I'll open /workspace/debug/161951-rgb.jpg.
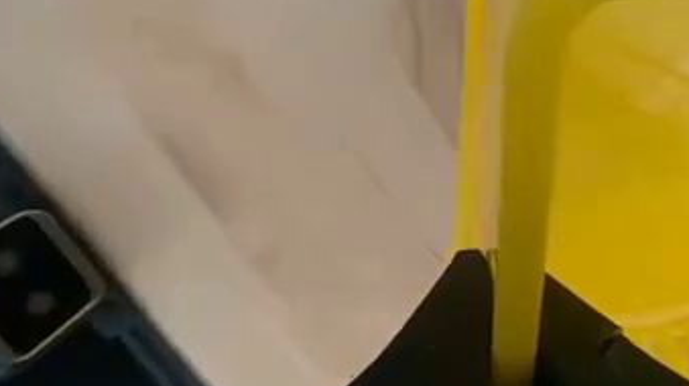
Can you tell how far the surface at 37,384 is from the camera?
approx. 0.308 m
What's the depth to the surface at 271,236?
approx. 0.241 m
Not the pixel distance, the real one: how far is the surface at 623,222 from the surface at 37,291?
approx. 0.196 m
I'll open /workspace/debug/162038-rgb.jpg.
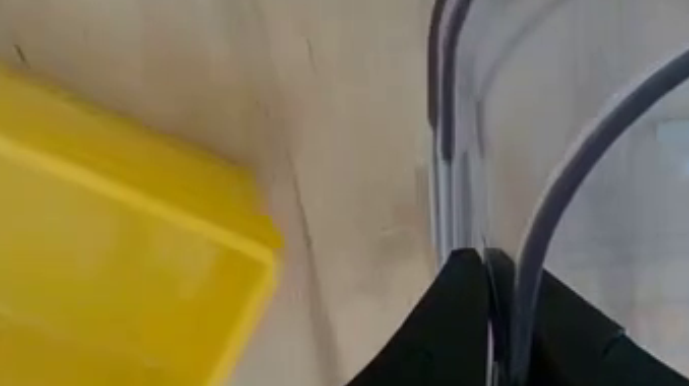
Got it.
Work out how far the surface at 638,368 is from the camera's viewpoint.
approx. 0.064 m
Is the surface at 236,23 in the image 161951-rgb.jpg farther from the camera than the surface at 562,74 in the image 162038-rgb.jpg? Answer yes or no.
no
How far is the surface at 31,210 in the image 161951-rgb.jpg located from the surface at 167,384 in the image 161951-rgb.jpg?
approx. 0.090 m
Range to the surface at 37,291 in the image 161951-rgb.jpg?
approx. 0.244 m
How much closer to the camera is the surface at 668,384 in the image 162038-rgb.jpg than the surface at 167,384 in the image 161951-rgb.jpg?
0.228 m
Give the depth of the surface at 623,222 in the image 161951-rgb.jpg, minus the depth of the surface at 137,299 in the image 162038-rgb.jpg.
-0.105 m
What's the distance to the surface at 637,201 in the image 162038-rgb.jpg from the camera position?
approx. 0.263 m
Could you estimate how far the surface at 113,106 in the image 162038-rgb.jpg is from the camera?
approx. 0.258 m
